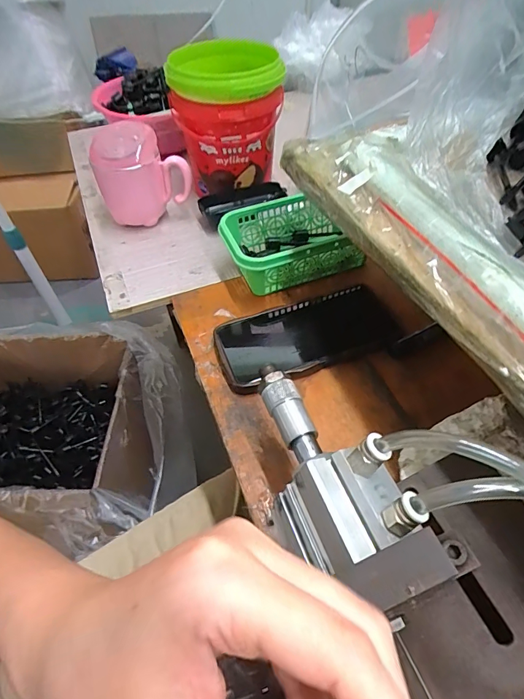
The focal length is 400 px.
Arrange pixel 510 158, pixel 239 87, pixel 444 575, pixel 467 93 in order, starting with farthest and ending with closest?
pixel 239 87 → pixel 510 158 → pixel 467 93 → pixel 444 575

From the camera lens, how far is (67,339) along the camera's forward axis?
759 millimetres

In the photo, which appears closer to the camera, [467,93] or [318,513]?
[318,513]

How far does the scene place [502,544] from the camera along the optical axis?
0.714 feet

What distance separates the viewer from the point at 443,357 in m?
0.369

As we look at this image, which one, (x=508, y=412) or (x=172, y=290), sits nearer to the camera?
(x=508, y=412)

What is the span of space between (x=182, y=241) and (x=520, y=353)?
39.8 cm

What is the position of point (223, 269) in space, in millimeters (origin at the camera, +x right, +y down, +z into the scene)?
(-44, -90, 452)

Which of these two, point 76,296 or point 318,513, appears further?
point 76,296

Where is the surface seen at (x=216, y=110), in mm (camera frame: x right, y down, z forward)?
(-50, -259, 438)

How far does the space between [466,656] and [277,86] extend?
0.521 metres

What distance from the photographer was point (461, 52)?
234 millimetres

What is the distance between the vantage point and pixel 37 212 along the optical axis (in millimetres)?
1370

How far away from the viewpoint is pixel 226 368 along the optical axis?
0.361 m

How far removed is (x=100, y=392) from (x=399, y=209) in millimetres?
752

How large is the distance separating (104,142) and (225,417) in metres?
0.359

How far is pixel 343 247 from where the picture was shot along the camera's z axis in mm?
401

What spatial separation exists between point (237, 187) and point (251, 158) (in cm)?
3.9

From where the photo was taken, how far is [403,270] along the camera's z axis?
0.244 metres

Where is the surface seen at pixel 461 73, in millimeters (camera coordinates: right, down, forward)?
(120, -166, 243)

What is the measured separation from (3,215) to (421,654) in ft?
3.713

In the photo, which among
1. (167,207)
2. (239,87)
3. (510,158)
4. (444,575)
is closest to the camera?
(444,575)

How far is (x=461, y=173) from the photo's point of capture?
0.267 meters
